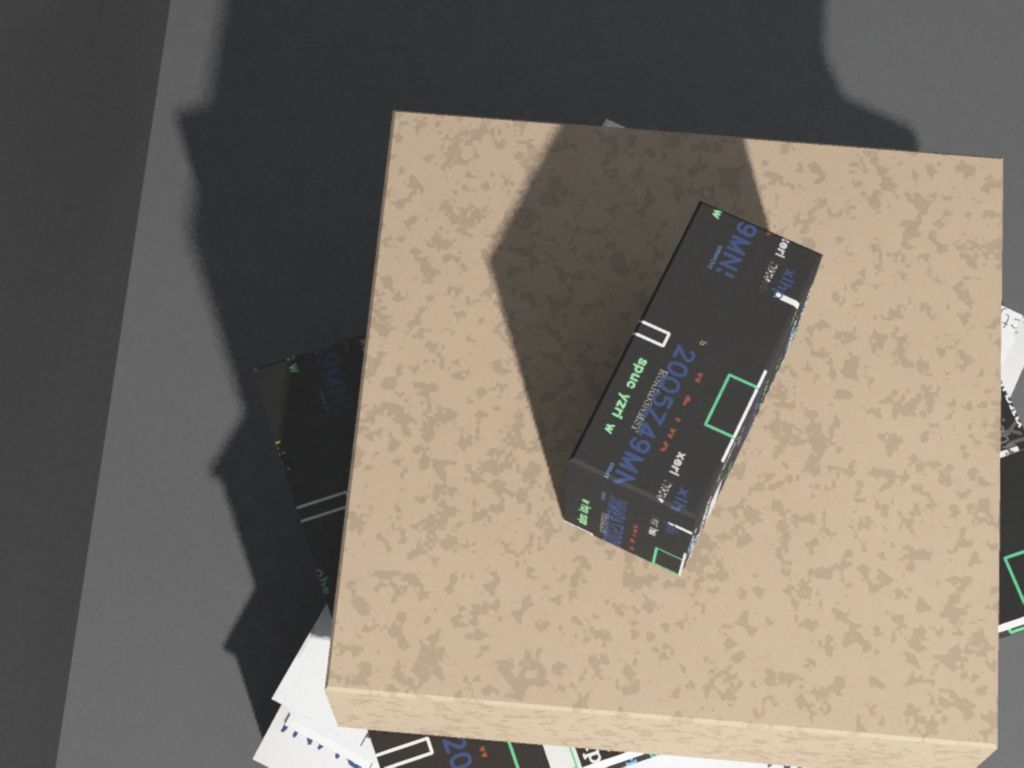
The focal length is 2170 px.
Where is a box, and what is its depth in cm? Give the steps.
Location: (806, 522)
Edges: (356, 419), (999, 470)
Apparent span = sqrt((999 - 356)^2 + (470 - 419)^2) = 645 px
True span ≈ 14.9 cm
Distance = focal length * true span / apparent span = 2170 * 14.9 / 645 = 50.1 cm
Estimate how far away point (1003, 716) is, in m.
0.614
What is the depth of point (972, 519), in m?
0.497
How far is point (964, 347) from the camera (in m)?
0.511
